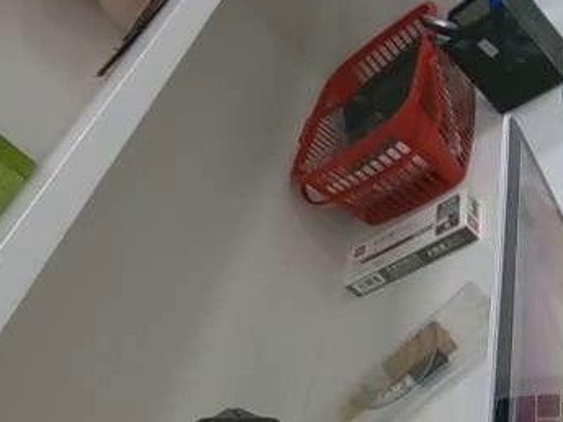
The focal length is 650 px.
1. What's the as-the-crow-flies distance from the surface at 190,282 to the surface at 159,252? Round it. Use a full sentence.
Taking depth into account, the surface at 190,282 and the surface at 159,252 are 3 cm apart.
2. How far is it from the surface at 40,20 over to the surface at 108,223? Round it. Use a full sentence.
The real-world distance between the surface at 40,20 and the surface at 108,223 is approximately 19 cm.
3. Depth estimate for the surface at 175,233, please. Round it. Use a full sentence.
Looking through the camera, the surface at 175,233 is about 49 cm away.
